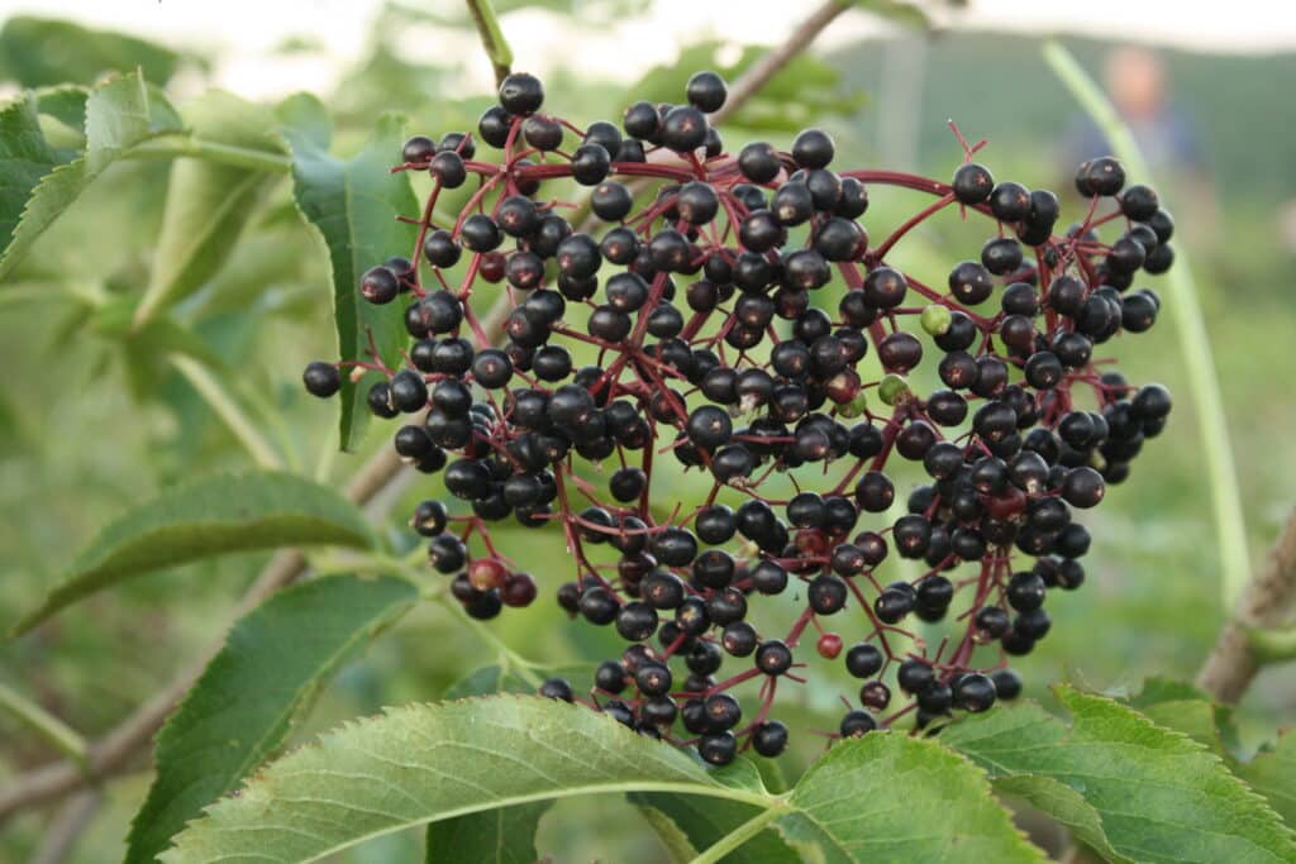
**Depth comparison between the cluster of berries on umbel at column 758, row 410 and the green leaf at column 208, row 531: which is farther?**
green leaf

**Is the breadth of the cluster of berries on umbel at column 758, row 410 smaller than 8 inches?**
Yep

